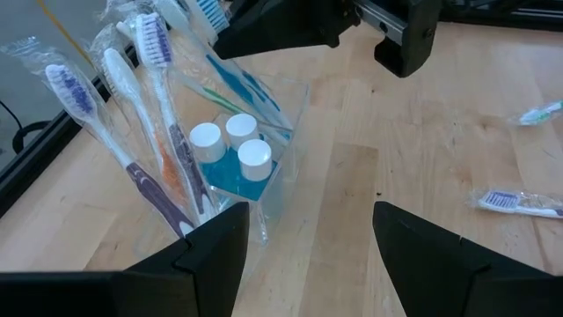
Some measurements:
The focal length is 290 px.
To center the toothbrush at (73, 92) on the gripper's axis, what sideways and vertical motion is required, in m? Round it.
You'd move 0.12 meters to the left and 0.04 meters up.

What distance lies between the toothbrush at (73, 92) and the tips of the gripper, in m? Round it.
Distance is 0.14 meters.

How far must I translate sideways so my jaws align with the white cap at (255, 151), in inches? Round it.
1 inch left.

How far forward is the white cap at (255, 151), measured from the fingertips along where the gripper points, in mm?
86 millimeters along the approach axis.

